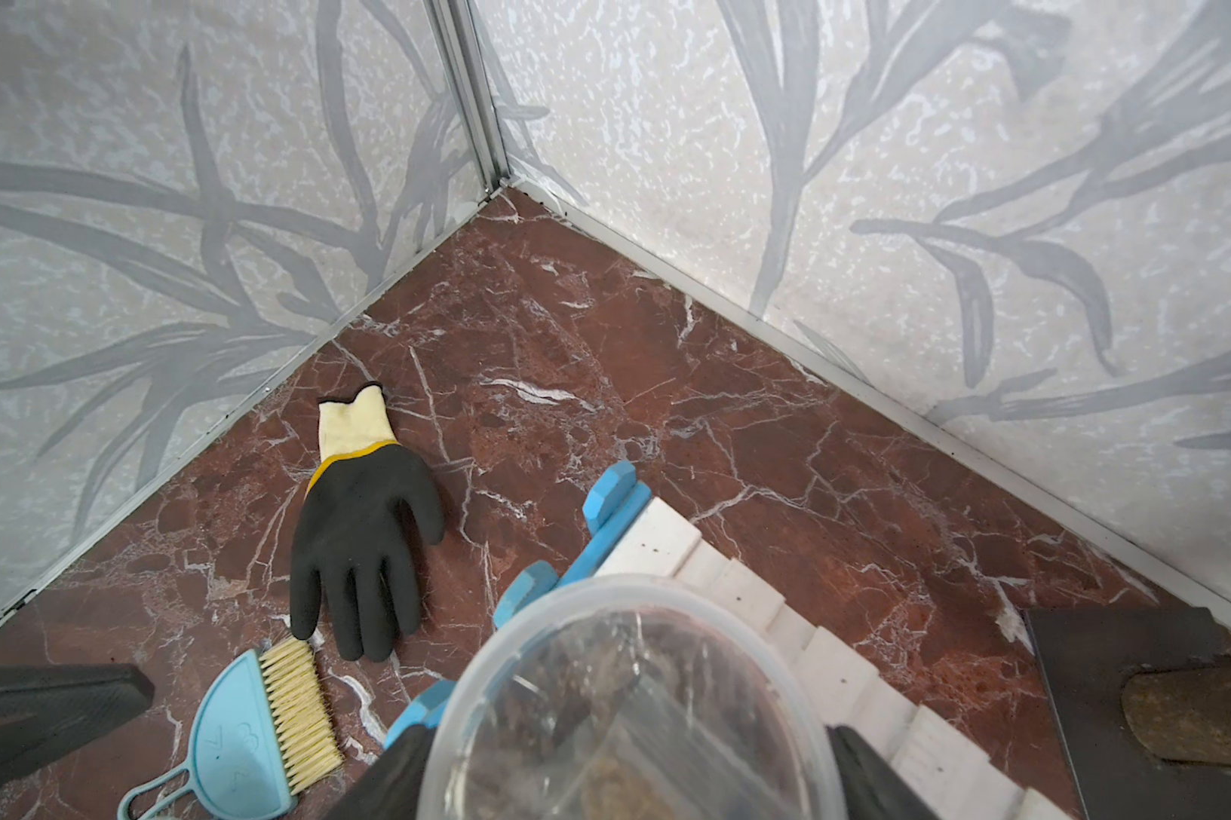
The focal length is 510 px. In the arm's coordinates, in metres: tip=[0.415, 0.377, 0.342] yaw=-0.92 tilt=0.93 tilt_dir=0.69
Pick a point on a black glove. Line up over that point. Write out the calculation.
Black glove: at (348, 551)
Where the gripper would land: (629, 745)
Error right in the picture ≈ -0.251 m
Error up in the picture ≈ 0.126 m
Picture right, in the arm's axes = (cos(yaw), sin(yaw)) = (cos(-0.92), sin(-0.92)) = (0.606, -0.796)
Picture up, in the arm's axes = (-sin(yaw), cos(yaw)) = (0.796, 0.606)
Move = error right · picture right + error up · picture up = -0.251 · (0.606, -0.796) + 0.126 · (0.796, 0.606) = (-0.052, 0.276) m
Target = tip + move = (0.415, 0.377) + (-0.052, 0.276) = (0.363, 0.653) m
Distance to move = √((-0.052)² + 0.276²) = 0.281 m
Lined up before moving (within 0.02 m)? 0.281 ≥ 0.02, so no
